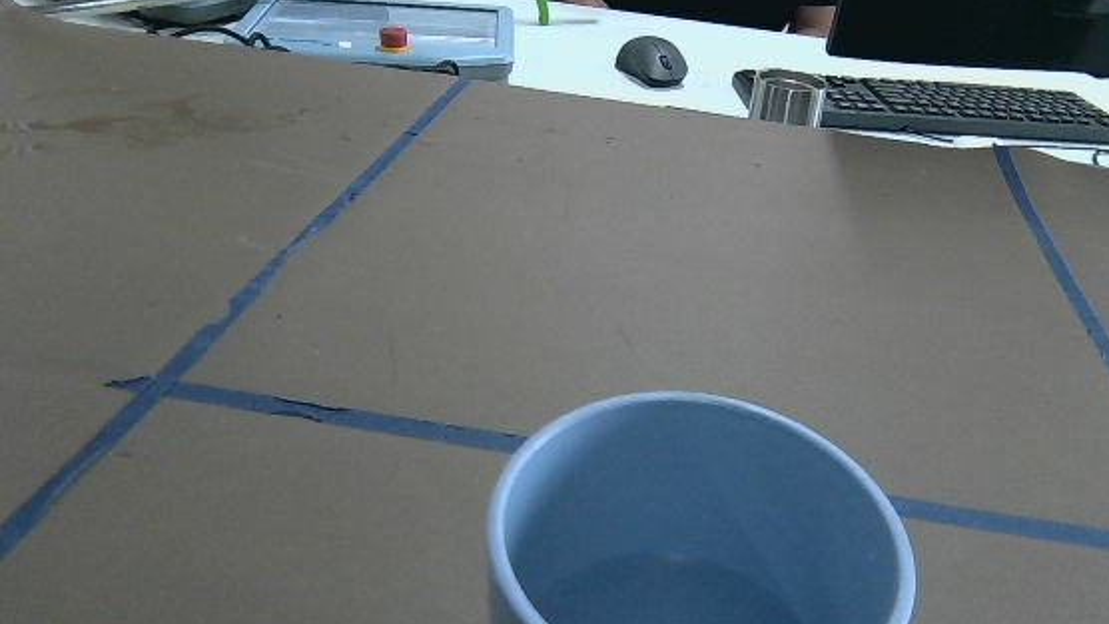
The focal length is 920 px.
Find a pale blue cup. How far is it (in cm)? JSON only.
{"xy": [703, 569], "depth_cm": 21.9}
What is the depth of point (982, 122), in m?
1.018
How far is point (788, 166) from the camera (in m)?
0.617
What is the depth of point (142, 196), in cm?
48.2
